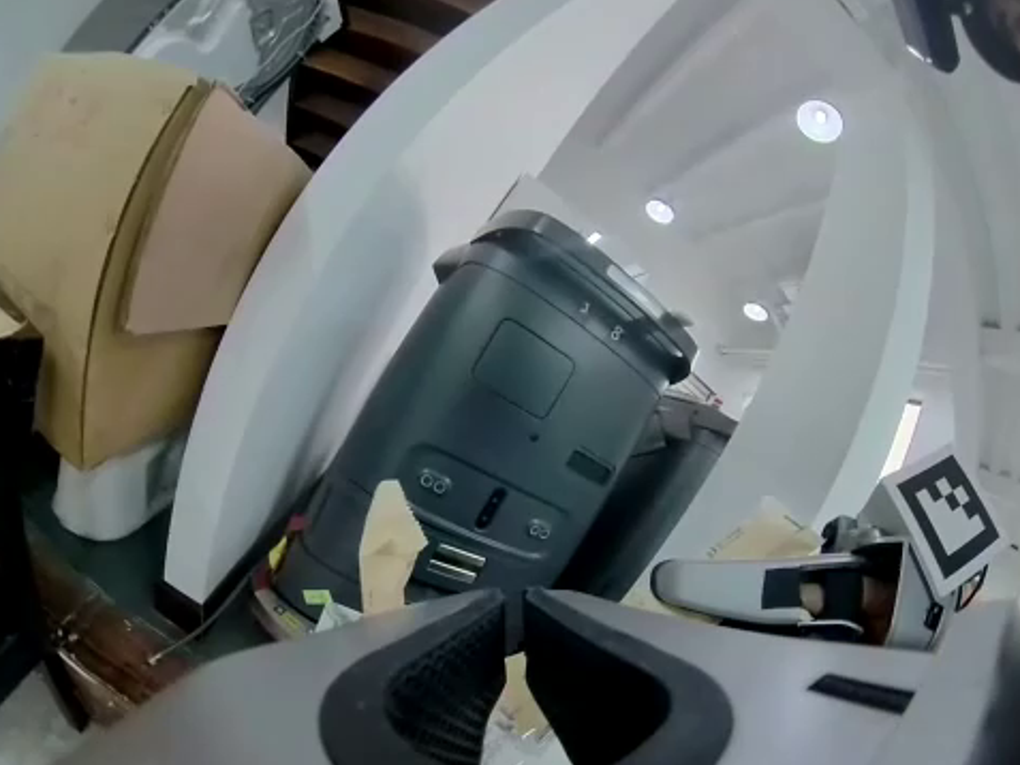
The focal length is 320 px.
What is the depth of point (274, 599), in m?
0.552
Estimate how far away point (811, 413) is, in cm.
45.3
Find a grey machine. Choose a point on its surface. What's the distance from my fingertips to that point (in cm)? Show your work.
Where the fingertips would meet: pixel (535, 576), depth: about 11.0 cm
Grey machine: pixel (529, 396), depth: about 55.9 cm
Ahead = object depth - fingertip depth = 55.9 - 11.0 = 44.9 cm
Right of the fingertips: about 1.9 cm
Down from the fingertips: about -10.9 cm
Distance = sqrt(ahead^2 + right^2 + down^2) = sqrt(44.9^2 + 1.9^2 + (-10.9)^2) = 46.2 cm
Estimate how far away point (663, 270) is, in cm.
513.0
